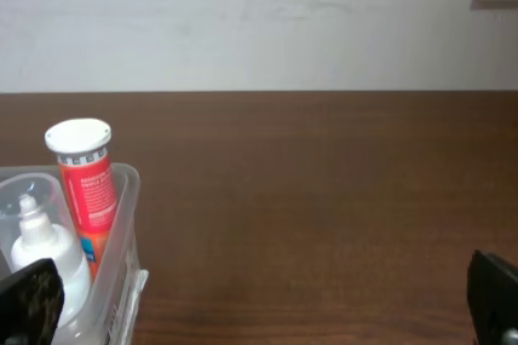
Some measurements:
To aim at the container at (x=97, y=337), must I shift up or down in what my camera sees?
down
need to line the fingers up with the container at (x=97, y=337), which way, left or right?
left
Robot, how far forward along the gripper's pointing direction is the container at (x=97, y=337) from your fingertips in cm? No need to be exact.
about 5 centimetres
Need the left-right offset of the white bottle at (x=46, y=241) wrt the fingertips. In cm, please. No need to be exact.
left by 9 centimetres
How far ahead of the fingertips, along the approach axis, is the white bottle at (x=46, y=241) in cm? No need to be exact.
about 7 centimetres
